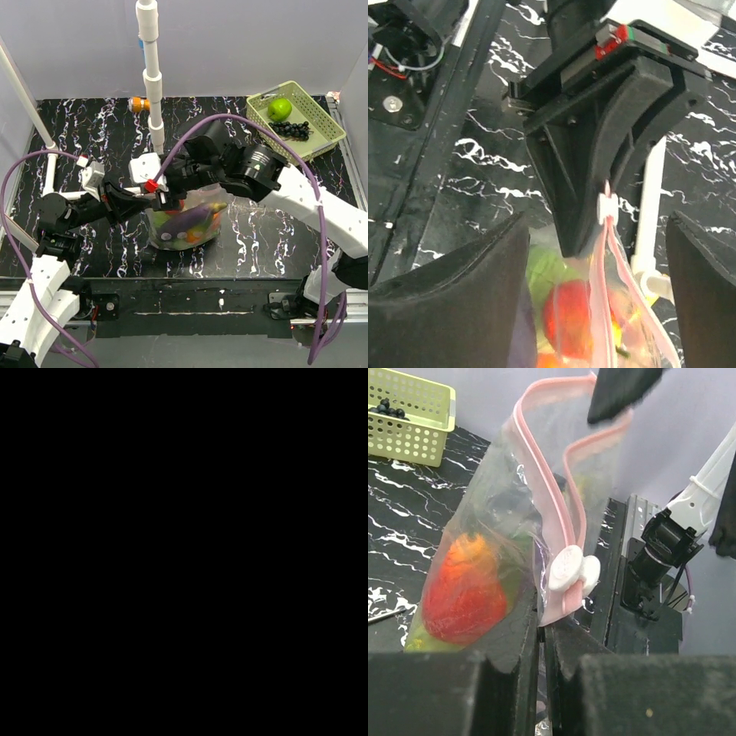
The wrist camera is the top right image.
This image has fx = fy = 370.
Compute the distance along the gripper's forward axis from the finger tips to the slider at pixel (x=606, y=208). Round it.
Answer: Around 0.03 meters forward.
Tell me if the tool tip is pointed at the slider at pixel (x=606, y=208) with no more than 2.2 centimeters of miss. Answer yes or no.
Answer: no
